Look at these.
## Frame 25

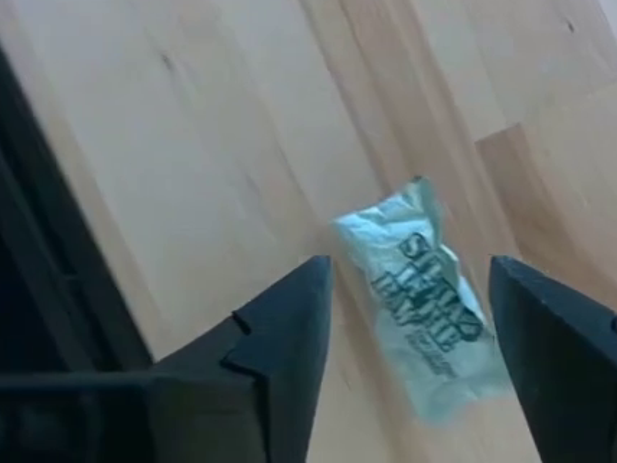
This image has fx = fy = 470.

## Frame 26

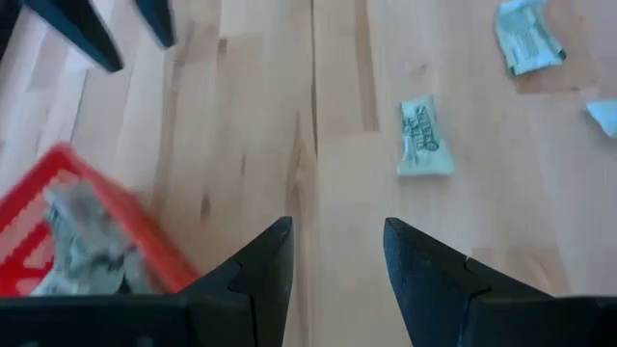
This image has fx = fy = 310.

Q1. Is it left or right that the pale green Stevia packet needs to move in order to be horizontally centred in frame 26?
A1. Left

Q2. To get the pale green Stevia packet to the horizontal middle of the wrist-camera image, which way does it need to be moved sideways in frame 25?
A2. Left

